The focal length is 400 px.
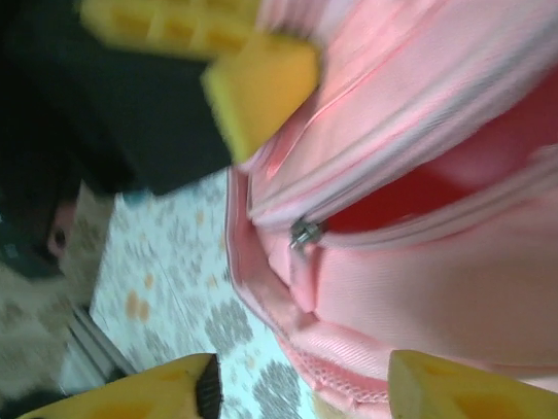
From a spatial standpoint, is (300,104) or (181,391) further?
(300,104)

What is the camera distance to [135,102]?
0.341 ft

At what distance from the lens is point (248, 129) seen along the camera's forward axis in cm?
11.6

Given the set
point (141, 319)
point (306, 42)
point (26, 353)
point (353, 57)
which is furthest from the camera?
point (26, 353)

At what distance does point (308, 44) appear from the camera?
0.374 ft

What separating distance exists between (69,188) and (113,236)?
0.55 metres

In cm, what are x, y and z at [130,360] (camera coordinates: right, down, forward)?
(-19.3, 19.7, 52.6)

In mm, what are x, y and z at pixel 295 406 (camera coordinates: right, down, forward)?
(13, 150, 303)

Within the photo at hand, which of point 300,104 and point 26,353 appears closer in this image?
point 300,104

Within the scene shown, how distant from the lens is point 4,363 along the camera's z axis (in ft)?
2.17

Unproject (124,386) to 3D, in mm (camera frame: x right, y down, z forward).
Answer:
(-29, 33, 75)

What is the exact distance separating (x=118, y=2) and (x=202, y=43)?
25 millimetres

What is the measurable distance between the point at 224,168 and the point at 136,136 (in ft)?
0.09

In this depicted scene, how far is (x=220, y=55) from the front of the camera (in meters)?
0.10

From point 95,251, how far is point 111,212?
7.5 centimetres

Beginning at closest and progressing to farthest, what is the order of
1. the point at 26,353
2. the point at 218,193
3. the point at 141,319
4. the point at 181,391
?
the point at 181,391, the point at 218,193, the point at 141,319, the point at 26,353

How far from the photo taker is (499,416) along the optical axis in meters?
0.07

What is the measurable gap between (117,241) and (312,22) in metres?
0.59

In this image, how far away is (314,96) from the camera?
120 mm

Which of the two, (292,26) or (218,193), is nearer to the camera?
(292,26)

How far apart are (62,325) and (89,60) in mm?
737

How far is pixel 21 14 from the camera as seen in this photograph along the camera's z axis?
106 mm

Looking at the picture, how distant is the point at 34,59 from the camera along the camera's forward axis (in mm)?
97
